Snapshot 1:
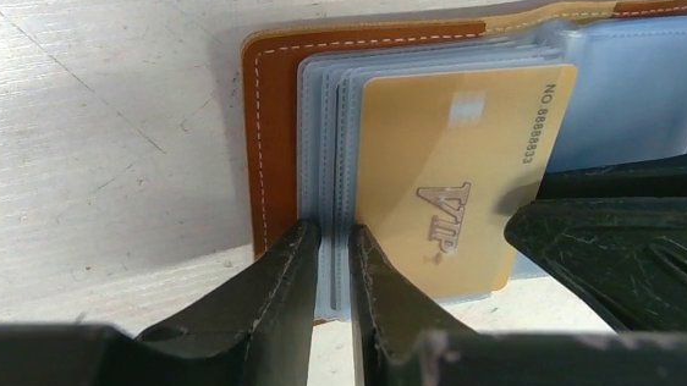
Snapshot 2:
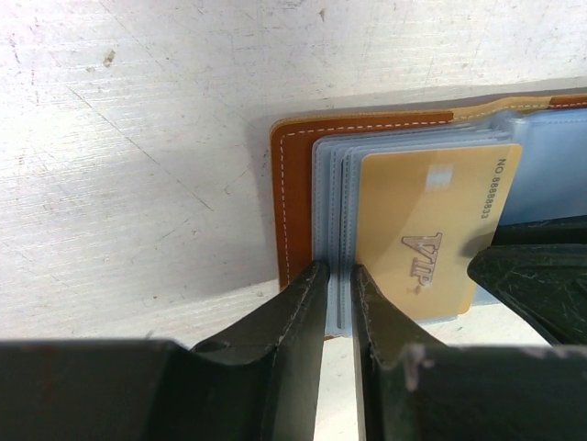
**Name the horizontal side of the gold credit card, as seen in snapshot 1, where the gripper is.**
Left

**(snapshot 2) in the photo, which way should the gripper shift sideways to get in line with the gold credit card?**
Right

